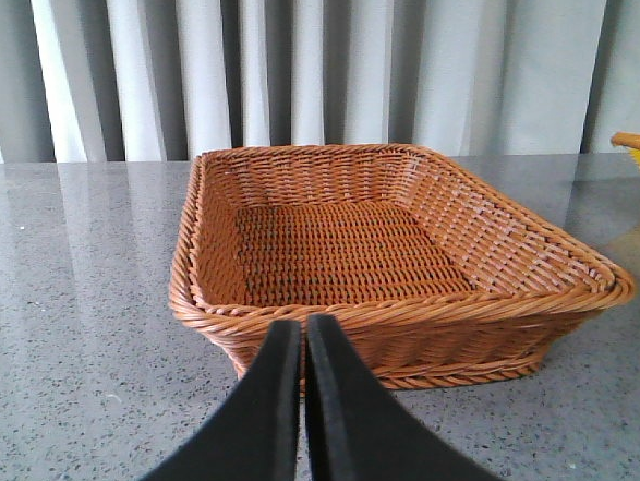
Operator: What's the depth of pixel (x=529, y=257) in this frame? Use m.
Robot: 0.353 meters
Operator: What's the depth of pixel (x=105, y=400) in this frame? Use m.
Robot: 0.288 meters
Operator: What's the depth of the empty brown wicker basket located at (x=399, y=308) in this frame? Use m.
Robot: 0.247 meters
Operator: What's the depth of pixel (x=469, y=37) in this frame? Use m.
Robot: 0.699 meters
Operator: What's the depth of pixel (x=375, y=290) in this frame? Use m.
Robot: 0.382 meters
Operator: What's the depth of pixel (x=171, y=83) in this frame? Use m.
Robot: 0.727 meters
